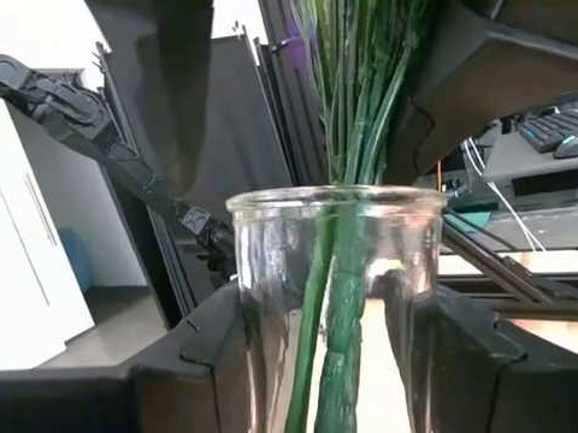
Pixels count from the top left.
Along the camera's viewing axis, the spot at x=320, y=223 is 7.7 centimetres out.
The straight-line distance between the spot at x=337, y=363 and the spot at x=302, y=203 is 3.2 centimetres.
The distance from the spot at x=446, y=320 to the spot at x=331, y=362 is 2.4 centimetres.
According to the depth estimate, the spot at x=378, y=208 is 7.6 centimetres from the camera.
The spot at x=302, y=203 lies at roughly 7.7 centimetres from the camera.
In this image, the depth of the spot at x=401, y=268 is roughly 7.8 centimetres.
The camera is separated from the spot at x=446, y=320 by 7.6 centimetres.
